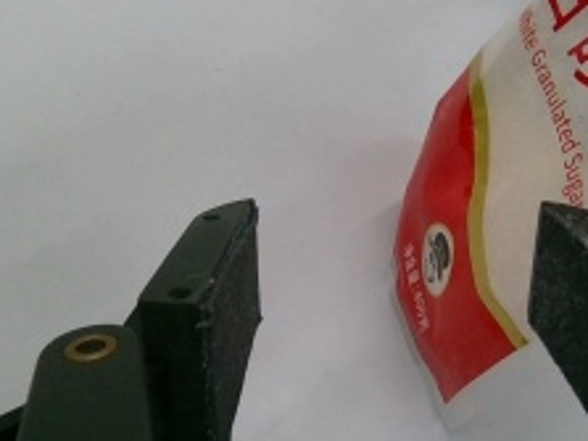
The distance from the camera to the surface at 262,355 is 188 millimeters.
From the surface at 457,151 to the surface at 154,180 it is 110 millimeters.
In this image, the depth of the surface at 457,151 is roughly 180 millimeters.
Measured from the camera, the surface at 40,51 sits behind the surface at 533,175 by 86 millimeters.
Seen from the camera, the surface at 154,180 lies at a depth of 216 millimeters.
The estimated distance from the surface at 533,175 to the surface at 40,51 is 195 millimeters.
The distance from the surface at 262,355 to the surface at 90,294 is 58 millimeters.
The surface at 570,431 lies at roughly 194 millimeters from the camera.
